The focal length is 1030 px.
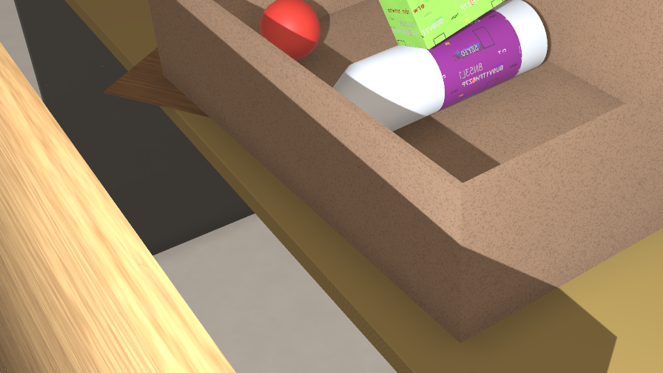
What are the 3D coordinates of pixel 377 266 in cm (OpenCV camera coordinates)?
(4.5, 7.8, 99.6)

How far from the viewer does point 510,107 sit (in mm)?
1200

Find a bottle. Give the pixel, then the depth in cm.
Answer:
[446, 66], 114.9 cm

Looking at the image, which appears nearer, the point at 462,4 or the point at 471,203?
the point at 471,203

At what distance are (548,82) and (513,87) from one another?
43mm

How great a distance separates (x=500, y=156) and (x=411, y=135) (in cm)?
10.7

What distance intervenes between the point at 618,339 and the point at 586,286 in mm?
71

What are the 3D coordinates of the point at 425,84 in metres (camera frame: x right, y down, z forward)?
(0.104, -0.113, 1.137)

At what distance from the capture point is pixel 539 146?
84.9 centimetres

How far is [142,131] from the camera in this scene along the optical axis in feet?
7.21

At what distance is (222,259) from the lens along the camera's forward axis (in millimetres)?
2354

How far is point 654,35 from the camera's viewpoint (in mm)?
1111

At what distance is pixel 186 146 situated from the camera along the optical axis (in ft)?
7.47

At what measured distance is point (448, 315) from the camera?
91.0 cm

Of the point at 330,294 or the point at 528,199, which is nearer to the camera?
the point at 528,199

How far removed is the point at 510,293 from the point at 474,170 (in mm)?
221

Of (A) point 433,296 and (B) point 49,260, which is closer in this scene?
(B) point 49,260

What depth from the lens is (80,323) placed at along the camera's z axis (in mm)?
507
